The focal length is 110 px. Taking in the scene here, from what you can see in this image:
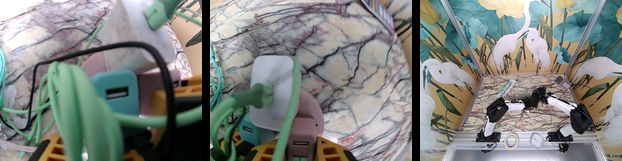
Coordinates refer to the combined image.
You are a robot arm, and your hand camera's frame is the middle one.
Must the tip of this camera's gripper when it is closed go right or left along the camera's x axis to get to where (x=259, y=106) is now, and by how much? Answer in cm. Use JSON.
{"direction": "left", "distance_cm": 2.7}

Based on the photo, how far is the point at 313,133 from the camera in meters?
0.07

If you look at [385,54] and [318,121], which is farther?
[385,54]

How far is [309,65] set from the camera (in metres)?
0.17

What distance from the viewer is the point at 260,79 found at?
2.78 inches

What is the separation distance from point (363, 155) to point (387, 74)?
193 millimetres

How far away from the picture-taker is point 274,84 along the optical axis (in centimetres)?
7.0

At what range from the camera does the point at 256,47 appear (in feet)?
0.58

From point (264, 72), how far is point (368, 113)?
19.6 cm

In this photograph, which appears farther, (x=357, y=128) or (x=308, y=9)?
(x=308, y=9)

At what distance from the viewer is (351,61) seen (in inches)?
7.10

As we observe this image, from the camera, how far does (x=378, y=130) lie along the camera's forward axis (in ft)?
0.53

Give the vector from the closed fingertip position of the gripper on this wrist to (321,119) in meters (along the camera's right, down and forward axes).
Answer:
(0.021, -0.007, 0.022)

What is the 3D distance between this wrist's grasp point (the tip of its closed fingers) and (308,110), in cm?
2.6

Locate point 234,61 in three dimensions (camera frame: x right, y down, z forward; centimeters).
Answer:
(-12.7, -3.8, 17.2)

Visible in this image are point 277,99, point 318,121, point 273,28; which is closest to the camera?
point 277,99

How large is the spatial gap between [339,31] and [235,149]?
0.818ft

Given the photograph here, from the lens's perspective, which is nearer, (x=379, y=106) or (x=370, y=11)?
(x=379, y=106)

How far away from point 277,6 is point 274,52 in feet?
0.42

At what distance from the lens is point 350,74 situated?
176 millimetres

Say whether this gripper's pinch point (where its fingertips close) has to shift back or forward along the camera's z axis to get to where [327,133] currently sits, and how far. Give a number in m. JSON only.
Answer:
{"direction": "forward", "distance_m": 0.071}

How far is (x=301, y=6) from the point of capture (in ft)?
0.64

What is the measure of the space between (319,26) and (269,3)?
0.14m

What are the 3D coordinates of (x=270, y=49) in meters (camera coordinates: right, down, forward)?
(-0.055, -0.056, 0.177)

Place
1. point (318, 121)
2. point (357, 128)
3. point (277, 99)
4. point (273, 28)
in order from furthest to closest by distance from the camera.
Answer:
1. point (273, 28)
2. point (357, 128)
3. point (318, 121)
4. point (277, 99)

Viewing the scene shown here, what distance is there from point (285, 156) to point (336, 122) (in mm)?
119

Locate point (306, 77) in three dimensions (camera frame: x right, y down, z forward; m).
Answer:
(0.009, -0.006, 0.172)
